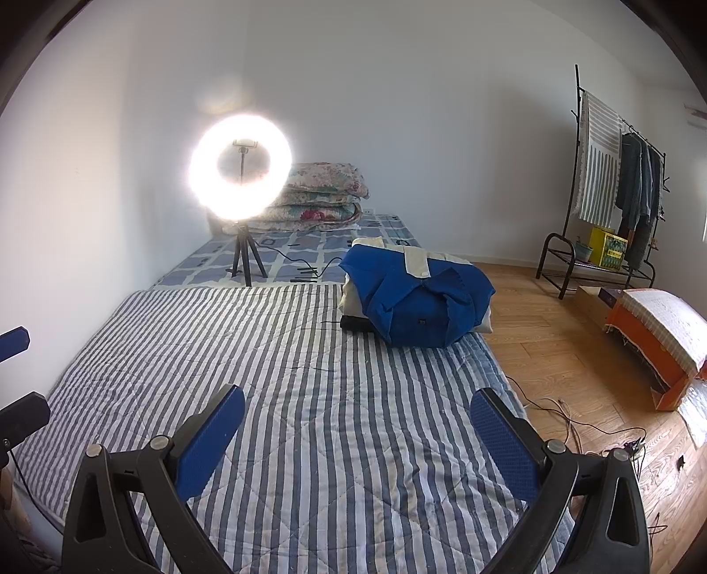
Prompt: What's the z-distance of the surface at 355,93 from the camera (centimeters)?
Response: 132.7 centimeters

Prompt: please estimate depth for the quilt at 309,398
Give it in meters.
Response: 0.402 meters

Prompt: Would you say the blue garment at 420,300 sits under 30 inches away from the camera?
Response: Yes

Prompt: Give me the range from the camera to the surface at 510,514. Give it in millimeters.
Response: 221 millimeters

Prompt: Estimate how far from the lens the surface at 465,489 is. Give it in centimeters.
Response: 26.3 centimeters

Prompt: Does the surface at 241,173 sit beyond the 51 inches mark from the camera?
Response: No

